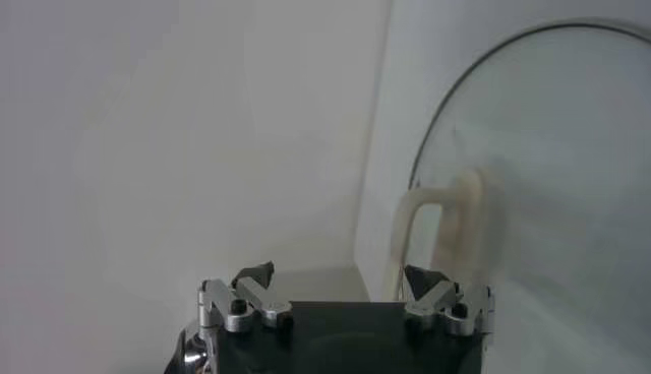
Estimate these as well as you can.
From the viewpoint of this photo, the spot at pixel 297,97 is 51.0 centimetres away.
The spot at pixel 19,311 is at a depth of 56.4 centimetres.
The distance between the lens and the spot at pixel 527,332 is 18.4 centimetres.
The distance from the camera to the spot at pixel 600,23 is 15.5 centimetres.
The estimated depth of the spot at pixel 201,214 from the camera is 55.0 centimetres.
